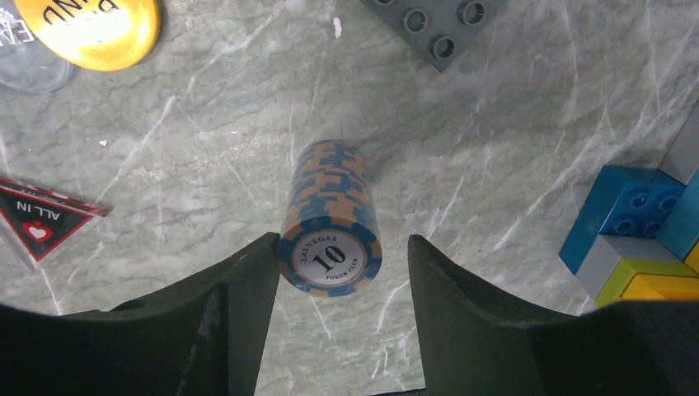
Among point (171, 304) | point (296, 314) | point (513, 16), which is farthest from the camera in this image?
point (296, 314)

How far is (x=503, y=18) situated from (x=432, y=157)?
0.070 meters

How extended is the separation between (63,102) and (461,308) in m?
0.197

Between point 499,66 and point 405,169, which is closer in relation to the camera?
point 499,66

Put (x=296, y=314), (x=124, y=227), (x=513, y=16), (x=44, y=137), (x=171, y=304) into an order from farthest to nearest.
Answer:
(x=296, y=314), (x=124, y=227), (x=44, y=137), (x=513, y=16), (x=171, y=304)

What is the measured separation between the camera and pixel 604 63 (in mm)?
166

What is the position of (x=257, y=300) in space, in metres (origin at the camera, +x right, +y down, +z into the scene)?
(-0.032, 0.034, 0.116)

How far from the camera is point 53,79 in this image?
160 mm

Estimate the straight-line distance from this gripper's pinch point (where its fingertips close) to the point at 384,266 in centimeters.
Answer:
8.4

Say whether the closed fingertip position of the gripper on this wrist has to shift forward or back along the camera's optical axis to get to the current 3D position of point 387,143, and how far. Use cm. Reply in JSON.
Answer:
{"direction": "forward", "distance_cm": 3.4}

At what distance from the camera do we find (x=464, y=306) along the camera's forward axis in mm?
74

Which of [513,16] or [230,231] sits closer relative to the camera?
[513,16]

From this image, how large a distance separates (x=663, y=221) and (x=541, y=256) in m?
0.065

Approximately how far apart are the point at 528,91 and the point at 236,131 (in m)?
0.144

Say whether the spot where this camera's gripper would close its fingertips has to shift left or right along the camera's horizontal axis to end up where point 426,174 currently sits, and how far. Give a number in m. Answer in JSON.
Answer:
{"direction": "right", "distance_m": 0.044}

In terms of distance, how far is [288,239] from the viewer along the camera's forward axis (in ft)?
0.426

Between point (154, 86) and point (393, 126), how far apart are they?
0.374ft

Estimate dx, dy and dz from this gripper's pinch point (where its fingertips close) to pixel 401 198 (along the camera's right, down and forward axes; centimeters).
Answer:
(3.1, -1.7, 5.1)

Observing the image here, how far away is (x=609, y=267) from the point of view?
18.4 centimetres

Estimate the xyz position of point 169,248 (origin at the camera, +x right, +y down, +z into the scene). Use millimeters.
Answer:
(-112, 31, 213)

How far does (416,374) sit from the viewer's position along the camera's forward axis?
0.940 feet

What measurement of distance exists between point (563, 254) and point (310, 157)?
168mm

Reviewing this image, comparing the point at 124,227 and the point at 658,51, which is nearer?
the point at 658,51

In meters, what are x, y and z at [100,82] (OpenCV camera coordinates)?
(-0.118, -0.052, 0.163)

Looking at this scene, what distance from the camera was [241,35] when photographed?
15.4cm

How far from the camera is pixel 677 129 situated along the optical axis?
18.4 centimetres

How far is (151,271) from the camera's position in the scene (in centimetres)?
22.2
